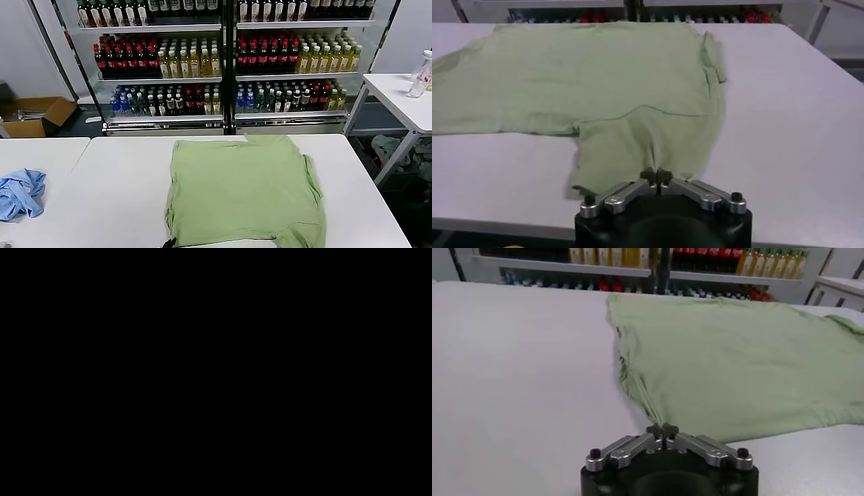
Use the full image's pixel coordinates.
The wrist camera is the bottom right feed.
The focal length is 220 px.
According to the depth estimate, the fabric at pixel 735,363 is 0.369 metres from the camera.
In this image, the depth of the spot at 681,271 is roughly 1.251 metres.
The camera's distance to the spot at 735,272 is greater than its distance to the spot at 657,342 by 0.951 metres.
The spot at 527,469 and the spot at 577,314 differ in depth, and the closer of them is the spot at 527,469.
